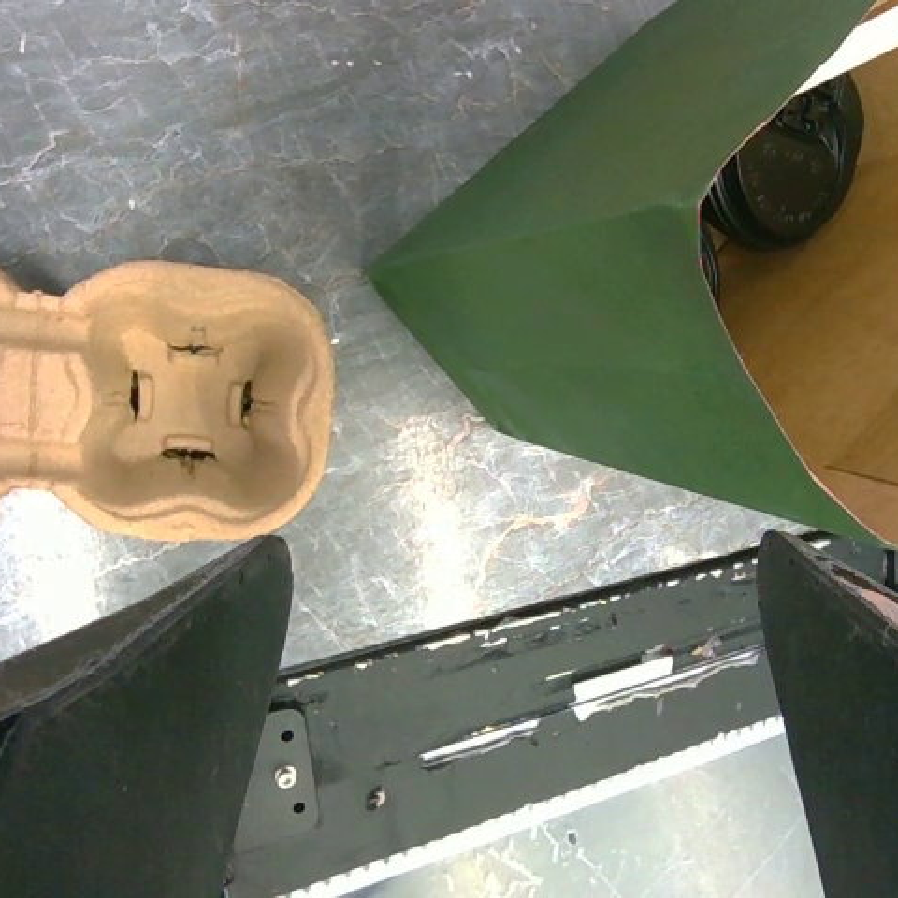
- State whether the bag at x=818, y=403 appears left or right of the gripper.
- The bag at x=818, y=403? right.
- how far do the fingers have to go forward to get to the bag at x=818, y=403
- Roughly 11.0cm.
